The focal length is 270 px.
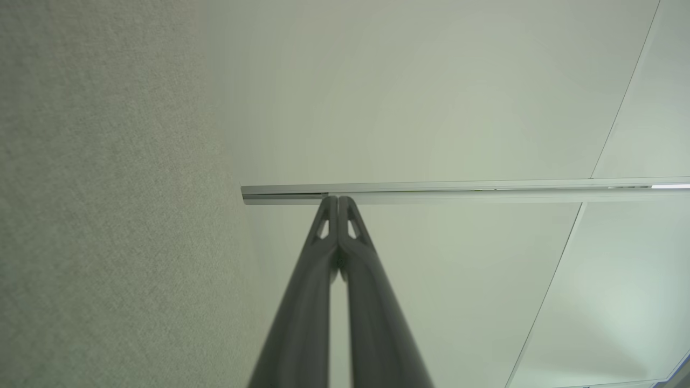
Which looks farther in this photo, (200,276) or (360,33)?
(360,33)

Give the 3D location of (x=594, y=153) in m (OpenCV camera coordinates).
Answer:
(0.665, -0.086, 0.689)

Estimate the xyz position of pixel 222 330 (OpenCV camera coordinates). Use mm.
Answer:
(-146, 171, 307)

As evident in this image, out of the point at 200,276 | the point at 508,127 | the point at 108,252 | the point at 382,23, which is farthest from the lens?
the point at 508,127

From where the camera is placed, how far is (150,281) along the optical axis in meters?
0.20

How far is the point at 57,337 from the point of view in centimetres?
13.2

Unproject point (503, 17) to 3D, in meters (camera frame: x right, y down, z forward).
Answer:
(0.340, -0.365, 0.562)

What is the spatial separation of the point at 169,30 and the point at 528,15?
26.88 inches

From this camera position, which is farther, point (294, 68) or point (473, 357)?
point (473, 357)

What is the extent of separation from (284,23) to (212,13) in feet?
0.49

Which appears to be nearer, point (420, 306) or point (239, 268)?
point (239, 268)

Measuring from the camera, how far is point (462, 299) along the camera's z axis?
90.3 centimetres

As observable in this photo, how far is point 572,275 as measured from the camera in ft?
2.70

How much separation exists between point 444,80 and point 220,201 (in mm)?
553

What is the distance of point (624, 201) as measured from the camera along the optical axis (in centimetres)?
70.4

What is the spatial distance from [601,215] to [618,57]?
425 mm

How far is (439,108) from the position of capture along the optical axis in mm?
645

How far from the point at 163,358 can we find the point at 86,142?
6.94 inches

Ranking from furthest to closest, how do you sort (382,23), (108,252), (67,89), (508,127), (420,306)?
(420,306), (508,127), (382,23), (108,252), (67,89)

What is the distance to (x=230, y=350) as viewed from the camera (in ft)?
1.07

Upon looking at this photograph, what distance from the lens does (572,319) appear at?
0.90 meters

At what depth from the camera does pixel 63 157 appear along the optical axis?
0.458ft

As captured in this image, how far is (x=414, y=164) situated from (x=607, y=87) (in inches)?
19.53
